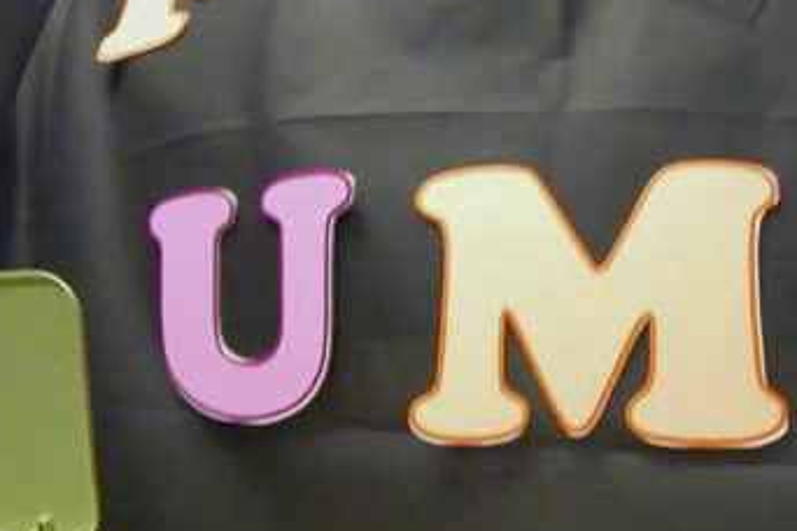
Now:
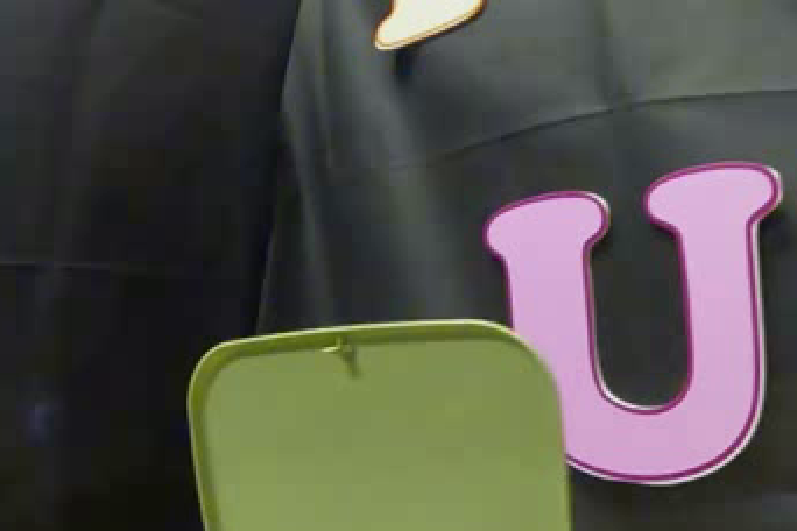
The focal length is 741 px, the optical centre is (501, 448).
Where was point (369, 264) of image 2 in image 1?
[60, 241]
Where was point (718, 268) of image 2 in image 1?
[304, 253]
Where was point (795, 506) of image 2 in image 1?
[361, 440]
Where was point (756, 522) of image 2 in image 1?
[333, 453]
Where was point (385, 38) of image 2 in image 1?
[105, 52]
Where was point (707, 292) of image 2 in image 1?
[295, 271]
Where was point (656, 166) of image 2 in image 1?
[273, 171]
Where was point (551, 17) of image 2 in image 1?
[229, 43]
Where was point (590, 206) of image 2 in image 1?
[224, 201]
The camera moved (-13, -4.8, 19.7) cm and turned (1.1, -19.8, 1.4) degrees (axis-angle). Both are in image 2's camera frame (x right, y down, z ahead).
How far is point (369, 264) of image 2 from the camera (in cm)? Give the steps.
Same point in image 1: (60, 241)
Lens distortion: too large to triangulate
Estimated depth ≈ 81.1 cm
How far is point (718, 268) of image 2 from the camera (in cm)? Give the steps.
Same point in image 1: (304, 253)
Lens distortion: too large to triangulate
Estimated depth ≈ 57.2 cm
